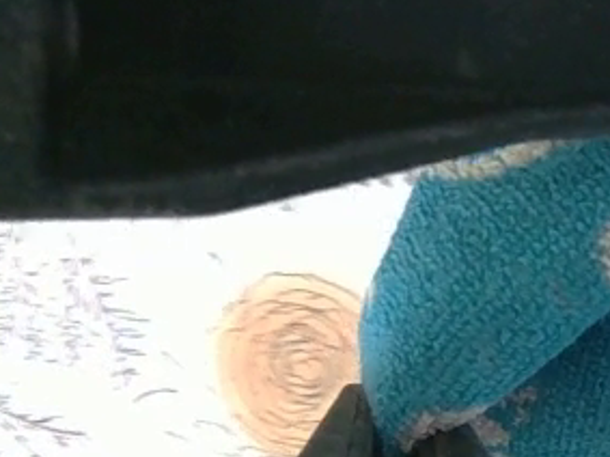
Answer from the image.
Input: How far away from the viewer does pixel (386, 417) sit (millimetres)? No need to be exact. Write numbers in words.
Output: One hundred twenty-four millimetres.
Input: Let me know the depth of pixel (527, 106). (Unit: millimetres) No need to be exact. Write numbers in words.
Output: Eighty-seven millimetres.
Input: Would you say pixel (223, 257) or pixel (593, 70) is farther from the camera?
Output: Pixel (223, 257).
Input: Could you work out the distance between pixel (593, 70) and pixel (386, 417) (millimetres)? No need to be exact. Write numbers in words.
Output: Fifty-six millimetres.
